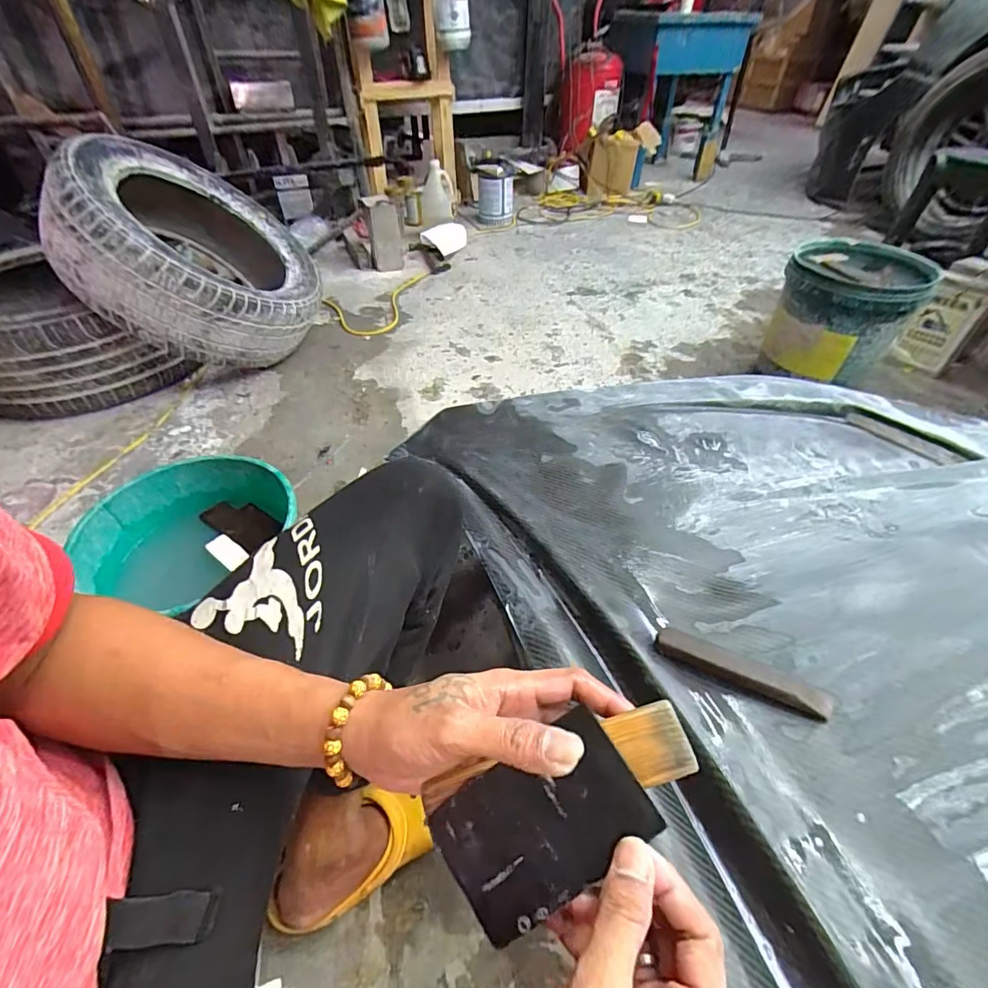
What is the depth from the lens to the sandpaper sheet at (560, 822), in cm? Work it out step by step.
Edge pixels: (458, 884), (628, 767)
Actual span across the line of sight ≈ 11.0 cm
Span in pixels = √((628 - 458)² + (884 - 767)²) = 206 px
Focal length ≈ 480 px
Depth = focal length · actual span / span in pixels = 480 · 11.0 / 206 = 25.6 cm
